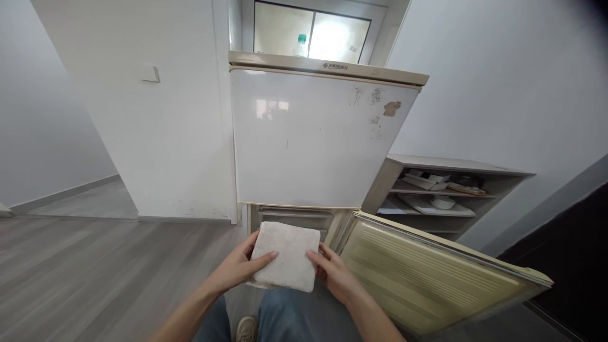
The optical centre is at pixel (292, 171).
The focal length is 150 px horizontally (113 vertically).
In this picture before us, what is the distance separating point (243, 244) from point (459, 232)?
1.90 m

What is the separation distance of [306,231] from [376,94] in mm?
493

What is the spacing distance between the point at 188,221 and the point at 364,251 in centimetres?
152.4

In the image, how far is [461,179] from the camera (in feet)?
3.97

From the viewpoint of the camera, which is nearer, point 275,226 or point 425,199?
point 275,226

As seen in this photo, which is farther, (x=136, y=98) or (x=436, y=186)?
(x=436, y=186)

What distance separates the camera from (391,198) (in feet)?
4.08

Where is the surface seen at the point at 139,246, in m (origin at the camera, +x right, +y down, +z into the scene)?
(-1.188, 0.769, 1.143)

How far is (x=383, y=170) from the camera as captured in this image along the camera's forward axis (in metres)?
0.91

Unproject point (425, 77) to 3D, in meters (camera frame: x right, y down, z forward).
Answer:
(0.342, -0.322, 0.377)

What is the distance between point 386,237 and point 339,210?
220 millimetres

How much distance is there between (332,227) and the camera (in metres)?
0.80

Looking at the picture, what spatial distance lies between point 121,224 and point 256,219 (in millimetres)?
1620

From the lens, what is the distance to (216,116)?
933 millimetres

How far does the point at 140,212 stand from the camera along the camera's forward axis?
1402mm

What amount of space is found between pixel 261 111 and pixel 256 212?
1.03 meters

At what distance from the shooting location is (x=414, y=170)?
104.5 centimetres

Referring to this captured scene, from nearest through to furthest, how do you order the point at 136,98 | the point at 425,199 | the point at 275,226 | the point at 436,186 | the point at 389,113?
the point at 275,226 → the point at 389,113 → the point at 136,98 → the point at 436,186 → the point at 425,199

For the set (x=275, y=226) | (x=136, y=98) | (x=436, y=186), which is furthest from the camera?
(x=436, y=186)

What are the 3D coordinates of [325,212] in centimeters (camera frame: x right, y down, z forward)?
(17.9, 29.5, 79.4)

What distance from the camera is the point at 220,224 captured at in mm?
1363

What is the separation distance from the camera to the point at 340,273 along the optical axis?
0.26 meters
